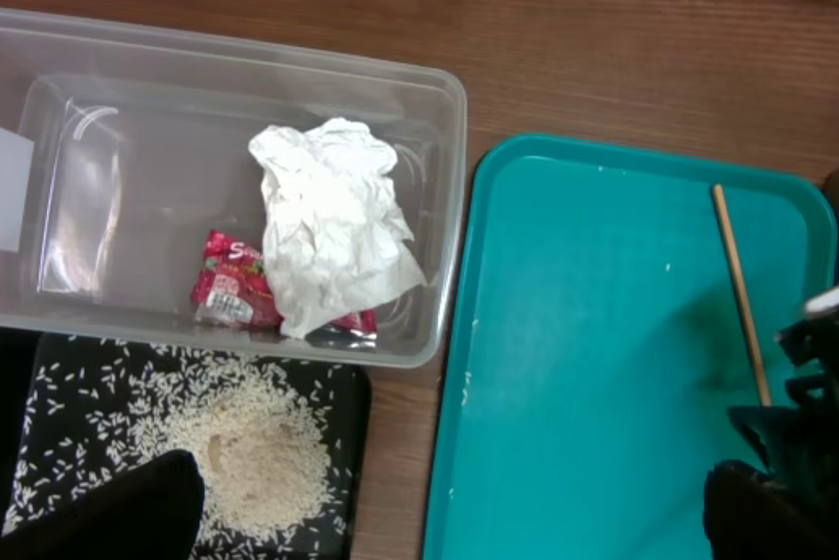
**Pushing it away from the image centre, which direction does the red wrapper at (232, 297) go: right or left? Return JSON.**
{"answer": "left"}

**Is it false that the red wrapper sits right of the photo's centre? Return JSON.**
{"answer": "yes"}

